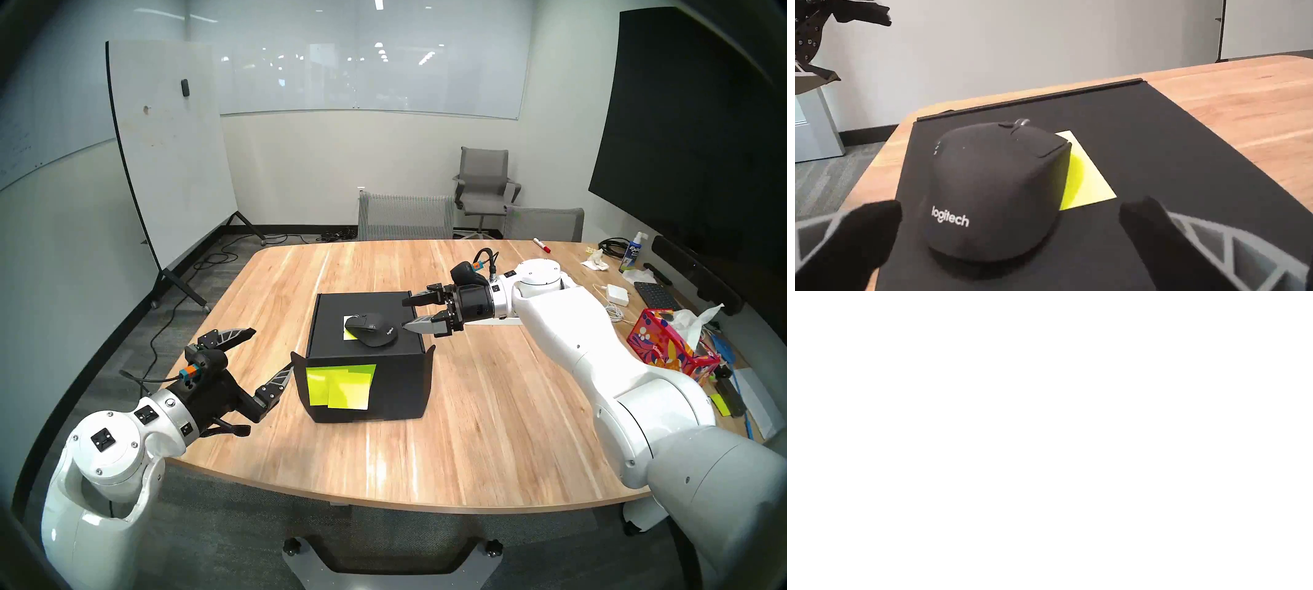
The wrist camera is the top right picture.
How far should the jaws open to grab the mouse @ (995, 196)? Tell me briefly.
Maybe 6.6 cm.
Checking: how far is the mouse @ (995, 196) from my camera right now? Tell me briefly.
Maybe 14.5 cm.
